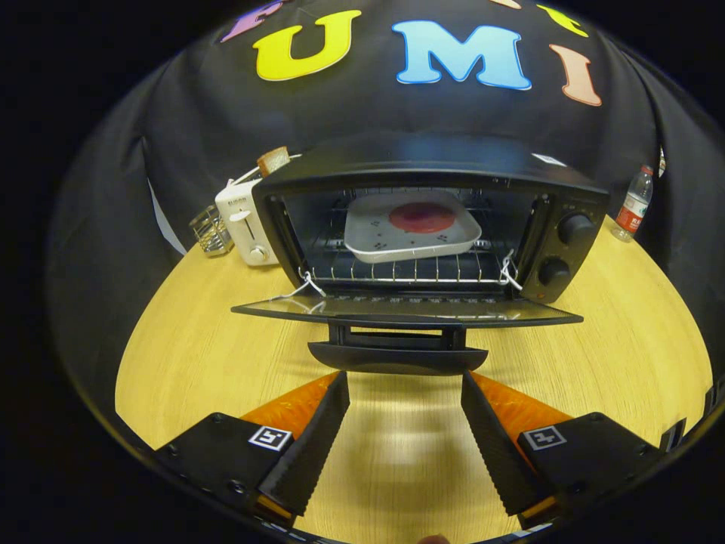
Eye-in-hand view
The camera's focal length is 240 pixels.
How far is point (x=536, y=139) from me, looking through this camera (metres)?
around 0.442m
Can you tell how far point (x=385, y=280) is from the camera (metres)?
around 0.253m
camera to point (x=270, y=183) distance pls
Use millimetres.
around 170mm
